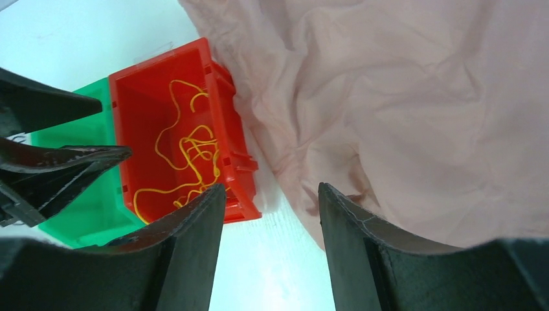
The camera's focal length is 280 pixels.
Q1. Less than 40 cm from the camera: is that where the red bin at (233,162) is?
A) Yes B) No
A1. A

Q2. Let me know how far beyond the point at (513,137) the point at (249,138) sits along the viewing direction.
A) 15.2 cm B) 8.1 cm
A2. B

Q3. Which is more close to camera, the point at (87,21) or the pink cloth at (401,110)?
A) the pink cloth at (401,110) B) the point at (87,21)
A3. A

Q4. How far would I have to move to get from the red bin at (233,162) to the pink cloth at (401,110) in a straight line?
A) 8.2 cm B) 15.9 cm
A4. B

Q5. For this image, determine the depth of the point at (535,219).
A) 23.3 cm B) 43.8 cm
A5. A

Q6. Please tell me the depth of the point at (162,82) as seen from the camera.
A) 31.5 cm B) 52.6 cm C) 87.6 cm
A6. A

